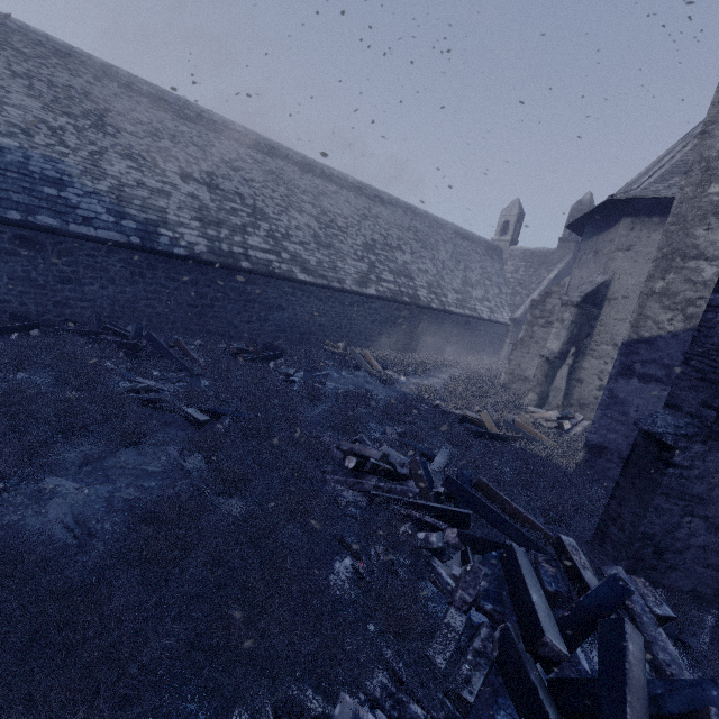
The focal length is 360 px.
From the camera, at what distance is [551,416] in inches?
400

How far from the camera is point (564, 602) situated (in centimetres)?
384

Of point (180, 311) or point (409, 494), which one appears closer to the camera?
point (409, 494)

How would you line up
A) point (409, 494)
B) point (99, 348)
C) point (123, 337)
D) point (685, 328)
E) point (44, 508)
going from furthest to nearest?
point (123, 337)
point (99, 348)
point (685, 328)
point (409, 494)
point (44, 508)

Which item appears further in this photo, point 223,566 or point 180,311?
point 180,311

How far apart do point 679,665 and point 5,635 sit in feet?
17.6

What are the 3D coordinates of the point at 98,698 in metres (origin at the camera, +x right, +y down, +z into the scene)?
(-1.60, 2.08, 2.21)

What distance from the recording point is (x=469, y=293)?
21922mm

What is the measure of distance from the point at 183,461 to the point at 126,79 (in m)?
16.2

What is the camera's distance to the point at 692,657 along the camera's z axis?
12.5 ft

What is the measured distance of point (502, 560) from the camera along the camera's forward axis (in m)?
4.35

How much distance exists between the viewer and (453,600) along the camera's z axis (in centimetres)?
371

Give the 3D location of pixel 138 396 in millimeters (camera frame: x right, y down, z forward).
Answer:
(-4186, 692, 6816)

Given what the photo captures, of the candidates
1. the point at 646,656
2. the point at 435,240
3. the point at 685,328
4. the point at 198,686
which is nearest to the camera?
the point at 198,686

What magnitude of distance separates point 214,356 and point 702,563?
9818mm

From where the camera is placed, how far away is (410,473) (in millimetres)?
5910

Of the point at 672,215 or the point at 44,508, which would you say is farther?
the point at 672,215

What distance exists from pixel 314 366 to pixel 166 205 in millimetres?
6970

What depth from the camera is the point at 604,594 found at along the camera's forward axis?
138 inches

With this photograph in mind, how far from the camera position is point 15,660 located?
223 cm

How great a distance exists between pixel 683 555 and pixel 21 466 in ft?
25.5

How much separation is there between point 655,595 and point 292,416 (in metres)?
5.84

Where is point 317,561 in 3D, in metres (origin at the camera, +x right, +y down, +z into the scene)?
(-0.43, 2.05, 3.65)
